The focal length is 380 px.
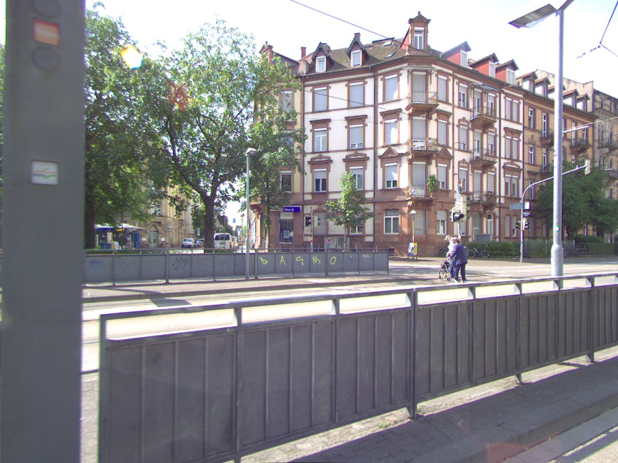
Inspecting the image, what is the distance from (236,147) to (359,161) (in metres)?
16.3

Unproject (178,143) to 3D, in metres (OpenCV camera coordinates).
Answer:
(-6.89, -4.48, 20.03)

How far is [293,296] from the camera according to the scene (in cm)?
938

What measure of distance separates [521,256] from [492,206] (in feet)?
24.8

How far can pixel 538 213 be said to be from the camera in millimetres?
40665

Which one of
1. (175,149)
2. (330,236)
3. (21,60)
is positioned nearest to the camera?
(21,60)

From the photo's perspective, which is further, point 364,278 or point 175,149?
point 175,149

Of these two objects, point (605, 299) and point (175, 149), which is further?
point (175, 149)

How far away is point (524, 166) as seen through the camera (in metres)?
39.4

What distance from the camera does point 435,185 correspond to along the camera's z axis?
101ft

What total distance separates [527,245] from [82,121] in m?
36.1

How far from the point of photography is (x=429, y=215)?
104ft

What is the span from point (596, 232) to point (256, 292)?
155 ft

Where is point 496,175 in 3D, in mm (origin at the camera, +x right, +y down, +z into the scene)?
(18065, -5171, 36791)

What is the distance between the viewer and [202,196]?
21.4 metres

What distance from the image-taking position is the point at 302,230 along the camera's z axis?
3534 cm

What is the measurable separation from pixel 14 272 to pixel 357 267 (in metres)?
10.7

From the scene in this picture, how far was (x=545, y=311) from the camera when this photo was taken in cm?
394

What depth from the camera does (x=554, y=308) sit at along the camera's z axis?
13.4 ft

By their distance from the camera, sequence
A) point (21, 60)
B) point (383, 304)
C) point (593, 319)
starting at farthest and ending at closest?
point (383, 304) > point (593, 319) > point (21, 60)

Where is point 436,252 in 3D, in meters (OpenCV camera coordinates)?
(10.46, 1.71, 31.35)

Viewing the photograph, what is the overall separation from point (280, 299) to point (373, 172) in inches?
1020

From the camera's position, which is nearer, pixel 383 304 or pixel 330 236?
pixel 383 304
